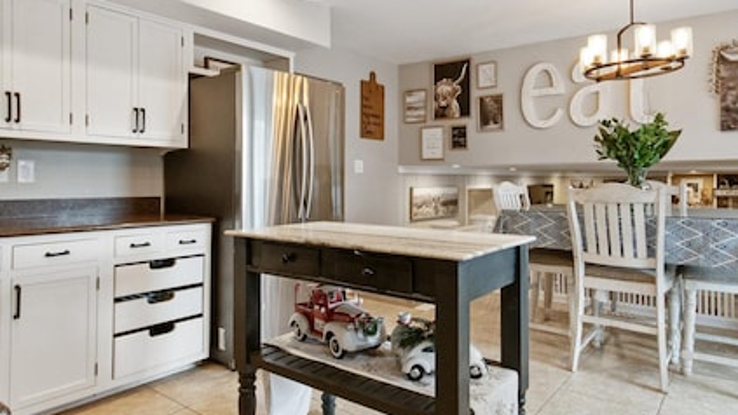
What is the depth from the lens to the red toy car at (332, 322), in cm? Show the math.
Edge pixels: (289, 323), (384, 323)
Real size across the line of sight: about 37.2 cm
Apparent size = 384 - 289 = 95 px
Focal length: about 500 px
Distance from the camera = focal length * real size / apparent size = 500 * 37.2 / 95 = 195.8 cm
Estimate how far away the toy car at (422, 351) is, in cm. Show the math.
Edge pixels: (390, 340), (486, 372)
Real size across the line of sight: about 35.2 cm
Apparent size = sqrt((486 - 390)^2 + (372 - 340)^2) = 101 px
Distance from the camera = focal length * real size / apparent size = 500 * 35.2 / 101 = 174.3 cm
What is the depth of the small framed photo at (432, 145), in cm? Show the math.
Edge pixels: (433, 126), (433, 160)
Real size across the line of sight: about 36.1 cm
Apparent size = 160 - 126 = 34 px
Distance from the camera = focal length * real size / apparent size = 500 * 36.1 / 34 = 530.9 cm
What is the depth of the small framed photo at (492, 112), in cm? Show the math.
Edge pixels: (490, 94), (490, 131)
Real size across the line of sight: about 36.2 cm
Apparent size = 131 - 94 = 37 px
Distance from the camera = focal length * real size / apparent size = 500 * 36.2 / 37 = 489.2 cm
